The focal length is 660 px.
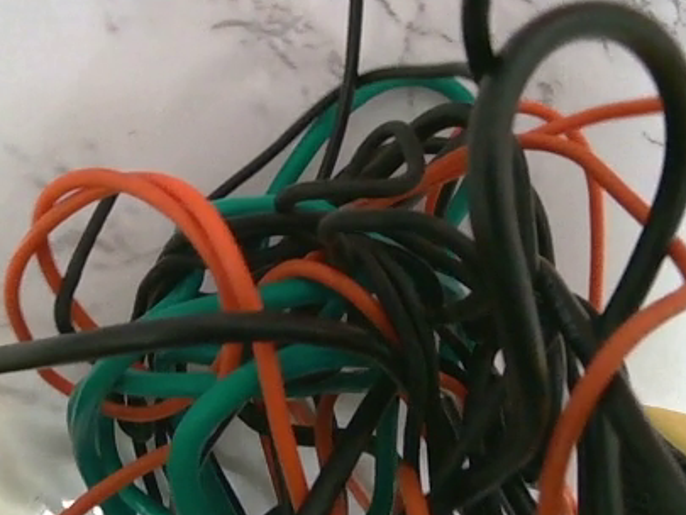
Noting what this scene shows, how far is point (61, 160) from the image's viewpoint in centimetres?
9.4

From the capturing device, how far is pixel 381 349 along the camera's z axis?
0.246 ft

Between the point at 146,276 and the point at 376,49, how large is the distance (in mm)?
49

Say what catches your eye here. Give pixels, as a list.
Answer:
- cables (339, 334)

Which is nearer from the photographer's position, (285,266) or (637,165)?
(285,266)

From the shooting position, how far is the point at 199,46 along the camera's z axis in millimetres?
96

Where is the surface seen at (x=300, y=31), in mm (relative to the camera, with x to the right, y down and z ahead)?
(-6, -34, 99)

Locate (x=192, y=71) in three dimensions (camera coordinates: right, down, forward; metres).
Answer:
(-0.023, -0.028, 0.096)

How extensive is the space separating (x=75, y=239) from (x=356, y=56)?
0.051 meters

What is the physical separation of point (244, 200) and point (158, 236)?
0.018 metres

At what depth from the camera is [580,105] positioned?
11.0cm

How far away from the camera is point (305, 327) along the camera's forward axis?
70 mm

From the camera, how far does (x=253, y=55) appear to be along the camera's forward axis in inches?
3.86

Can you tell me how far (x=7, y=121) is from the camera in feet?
0.301

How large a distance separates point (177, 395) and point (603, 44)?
0.282ft

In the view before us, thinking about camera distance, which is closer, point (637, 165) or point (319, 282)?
point (319, 282)

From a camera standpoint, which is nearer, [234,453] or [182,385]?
[182,385]

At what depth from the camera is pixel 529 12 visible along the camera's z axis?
0.349ft
